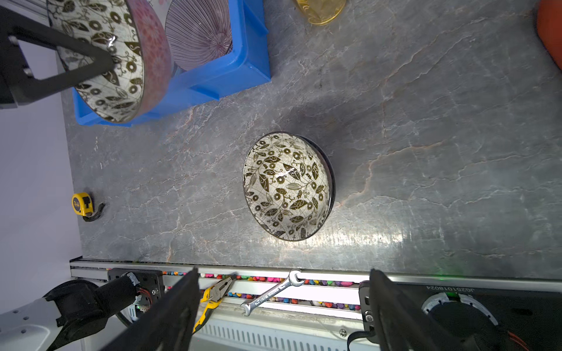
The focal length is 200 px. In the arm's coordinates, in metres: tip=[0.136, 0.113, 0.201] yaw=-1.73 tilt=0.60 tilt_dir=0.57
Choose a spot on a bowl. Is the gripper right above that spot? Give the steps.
Bowl: pixel (289, 189)
Where the gripper would land: (331, 216)
Gap right in the picture: about -0.065 m
Gap up in the picture: about 0.019 m
Picture right, in the arm's axes = (cos(yaw), sin(yaw)) = (cos(-1.73), sin(-1.73)) = (-0.159, -0.987)
Picture up, in the arm's axes = (-sin(yaw), cos(yaw)) = (0.987, -0.159)
Move = gap right * picture right + gap up * picture up = -0.065 * (-0.159, -0.987) + 0.019 * (0.987, -0.159) = (0.029, 0.061) m
Target = tip + move = (0.136, 0.113) + (0.029, 0.061) = (0.165, 0.174) m
Distance to move = sqrt(0.029^2 + 0.061^2) = 0.068 m
Lined up (within 0.02 m)? 0.068 >= 0.02, so no
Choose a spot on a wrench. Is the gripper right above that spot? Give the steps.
Wrench: pixel (291, 282)
Where the gripper would land: (331, 216)
Gap right in the picture: about -0.071 m
Gap up in the picture: about -0.118 m
Picture right, in the arm's axes = (cos(yaw), sin(yaw)) = (cos(-1.73), sin(-1.73)) = (-0.159, -0.987)
Picture up, in the arm's axes = (-sin(yaw), cos(yaw)) = (0.987, -0.159)
Move = gap right * picture right + gap up * picture up = -0.071 * (-0.159, -0.987) + (-0.118) * (0.987, -0.159) = (-0.105, 0.089) m
Target = tip + move = (0.136, 0.113) + (-0.105, 0.089) = (0.031, 0.202) m
Distance to move = sqrt((-0.105)^2 + 0.089^2) = 0.138 m
Lined up (within 0.02 m)? 0.138 >= 0.02, so no
